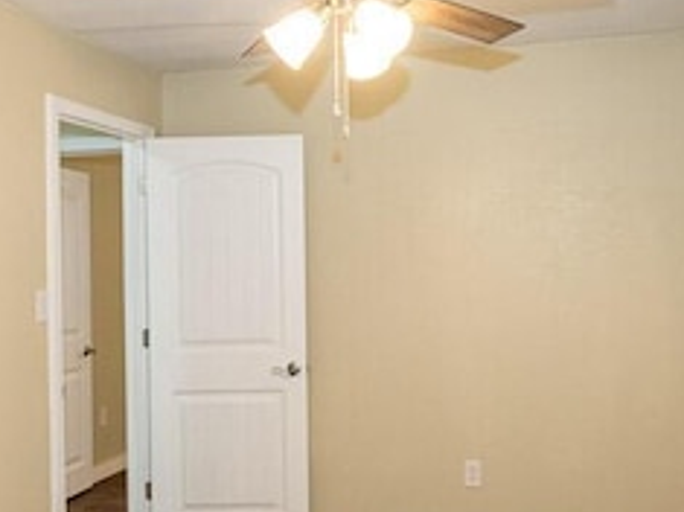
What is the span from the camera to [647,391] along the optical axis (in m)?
4.27

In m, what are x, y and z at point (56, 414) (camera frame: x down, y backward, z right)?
(0.66, -3.73, -1.17)

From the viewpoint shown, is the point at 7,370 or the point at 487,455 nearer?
the point at 7,370

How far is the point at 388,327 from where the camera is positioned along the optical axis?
458 cm

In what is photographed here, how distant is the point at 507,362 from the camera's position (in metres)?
4.43

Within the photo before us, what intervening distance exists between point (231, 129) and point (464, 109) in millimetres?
1193

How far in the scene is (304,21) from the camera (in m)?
2.43

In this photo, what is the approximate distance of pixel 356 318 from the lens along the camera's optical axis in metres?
4.62

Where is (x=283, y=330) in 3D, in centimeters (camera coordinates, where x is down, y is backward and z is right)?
(38, -455, -29)

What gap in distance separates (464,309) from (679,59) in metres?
1.52

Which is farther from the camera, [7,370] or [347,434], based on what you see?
[347,434]

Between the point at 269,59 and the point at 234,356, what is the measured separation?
4.80 ft

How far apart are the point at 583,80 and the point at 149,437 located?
8.97 feet

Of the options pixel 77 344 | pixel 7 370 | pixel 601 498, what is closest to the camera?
pixel 7 370

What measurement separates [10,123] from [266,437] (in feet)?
6.40

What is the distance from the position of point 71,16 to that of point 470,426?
8.47 ft

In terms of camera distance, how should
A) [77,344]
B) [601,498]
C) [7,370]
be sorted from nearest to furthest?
[7,370] → [601,498] → [77,344]

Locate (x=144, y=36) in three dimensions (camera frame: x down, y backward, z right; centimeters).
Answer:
(-94, -404, -85)

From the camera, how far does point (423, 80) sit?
455 cm

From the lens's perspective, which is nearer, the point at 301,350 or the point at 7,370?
the point at 7,370

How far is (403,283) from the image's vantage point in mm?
4565

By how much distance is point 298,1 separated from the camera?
3490 millimetres

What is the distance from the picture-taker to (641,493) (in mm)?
4270
